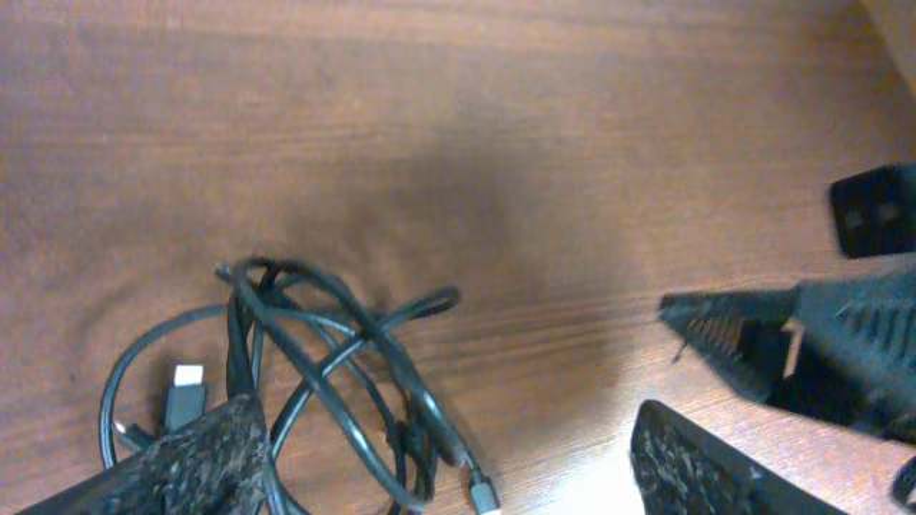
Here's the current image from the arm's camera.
Q: What's the horizontal offset of the small plug at [186, 402] from the tool tip in this view? Use a full sentence.
A: The lateral shift required before the jaws line up with the small plug at [186, 402] is 0.147 meters left.
Q: how much further forward from the jaw tips to the small plug at [186, 402]
Use a full sentence.
A: Along where the gripper points, the separation between its tips and the small plug at [186, 402] is 0.118 meters.
